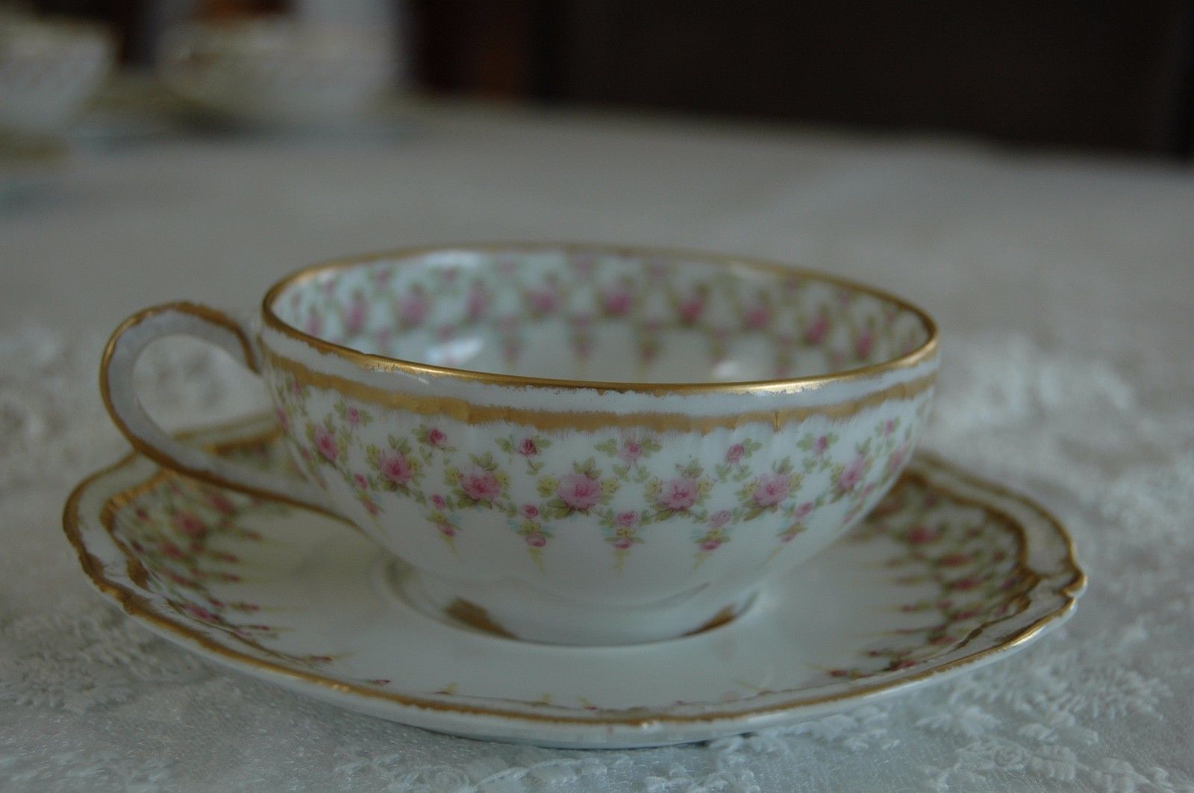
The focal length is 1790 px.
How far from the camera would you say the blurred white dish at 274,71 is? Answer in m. Maybe 0.661 meters.
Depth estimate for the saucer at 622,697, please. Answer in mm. That's 233 millimeters.
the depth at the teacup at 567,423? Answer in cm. I'd estimate 22.5 centimeters.
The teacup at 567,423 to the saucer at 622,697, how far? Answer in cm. Looks like 3.7 centimeters.
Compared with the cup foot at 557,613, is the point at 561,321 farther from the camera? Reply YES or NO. YES
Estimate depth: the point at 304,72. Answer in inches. 26.2 inches, roughly.
